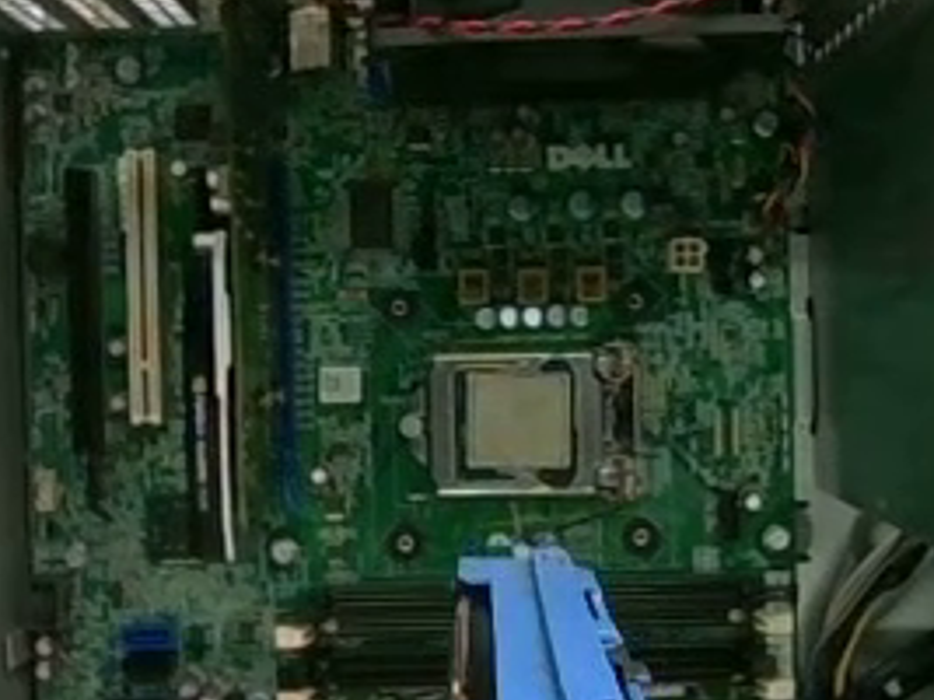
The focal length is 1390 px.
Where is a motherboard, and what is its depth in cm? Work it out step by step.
Pixel: (362, 337)
Opposite edges: (28, 395), (790, 370)
Apparent size = √((790 - 28)² + (395 - 370)²) = 762 px
Real size ≈ 24.2 cm
Depth = focal length × real size / apparent size = 1390 × 24.2 / 762 = 44.1 cm
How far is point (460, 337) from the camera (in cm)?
43.7
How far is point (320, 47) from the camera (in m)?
0.416
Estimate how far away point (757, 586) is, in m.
0.432
